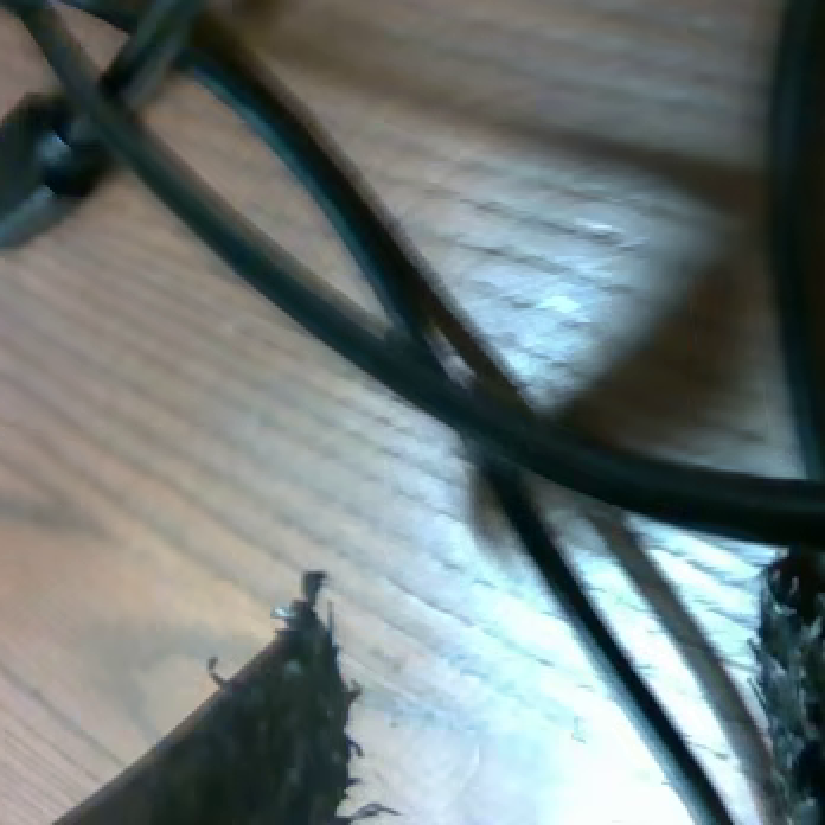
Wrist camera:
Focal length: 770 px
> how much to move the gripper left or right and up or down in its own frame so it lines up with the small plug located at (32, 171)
74 millimeters to the left, then 54 millimeters up.
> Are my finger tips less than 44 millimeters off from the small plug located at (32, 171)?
No.
